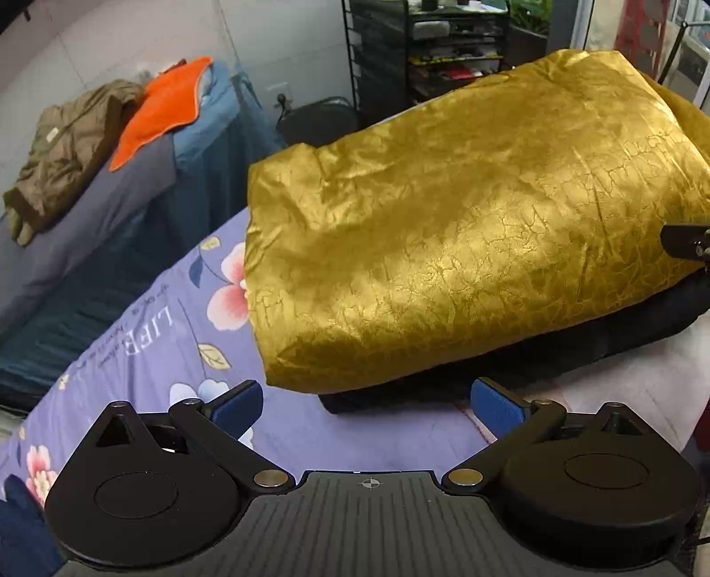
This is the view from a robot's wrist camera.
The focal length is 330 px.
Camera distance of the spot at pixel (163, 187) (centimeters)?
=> 56.5
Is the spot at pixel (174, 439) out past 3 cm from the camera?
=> Yep.
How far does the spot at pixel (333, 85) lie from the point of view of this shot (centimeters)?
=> 117.6
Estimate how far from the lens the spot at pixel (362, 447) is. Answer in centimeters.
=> 30.3
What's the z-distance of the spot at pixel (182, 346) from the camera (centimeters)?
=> 37.7
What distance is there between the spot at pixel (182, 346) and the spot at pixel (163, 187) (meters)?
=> 0.390
